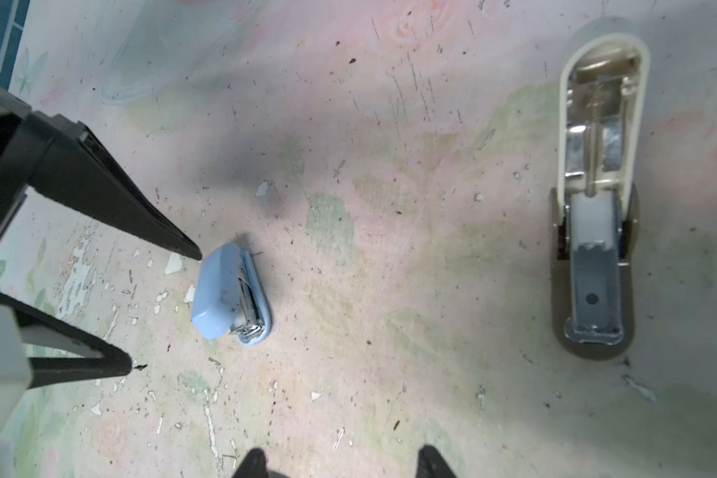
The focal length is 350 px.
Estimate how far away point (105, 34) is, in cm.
41.8
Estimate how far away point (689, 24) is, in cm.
14.9
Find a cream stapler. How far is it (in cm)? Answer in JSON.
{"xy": [597, 195], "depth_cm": 13.9}
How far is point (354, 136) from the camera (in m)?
0.222
